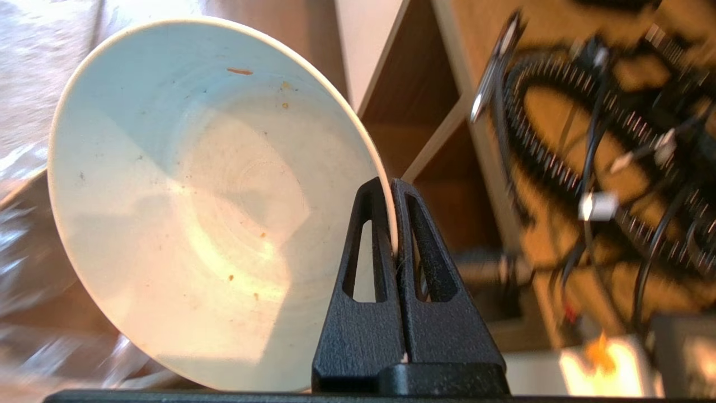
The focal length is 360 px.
what is distance of the spot at x=46, y=339 to the camera
Answer in millimetres.

491 millimetres

which one is more distant the spot at x=65, y=297 or the spot at x=493, y=266

The spot at x=65, y=297

Which one's nearer, the spot at x=277, y=15 or the spot at x=559, y=315?

The spot at x=559, y=315

